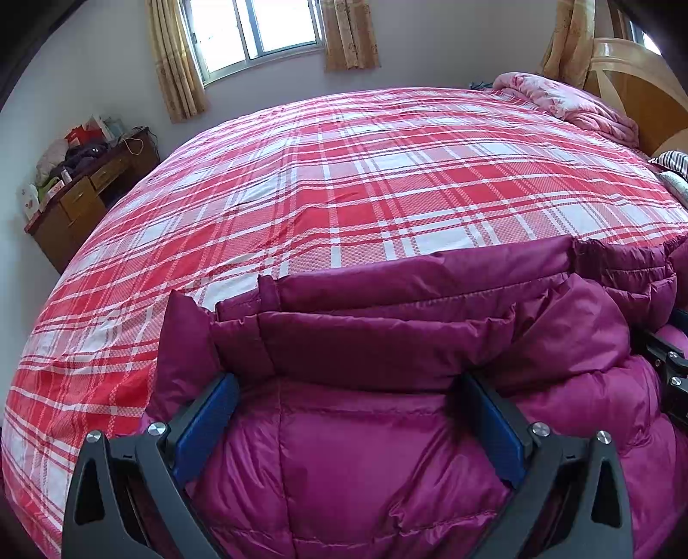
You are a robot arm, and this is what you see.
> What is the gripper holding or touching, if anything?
The gripper fingers are gripping a purple, puffy quilted garment.
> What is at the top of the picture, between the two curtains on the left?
A window.
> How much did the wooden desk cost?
I can't tell the desk's price from this photo.
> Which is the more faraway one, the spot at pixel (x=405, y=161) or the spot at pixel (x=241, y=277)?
spot at pixel (x=405, y=161)
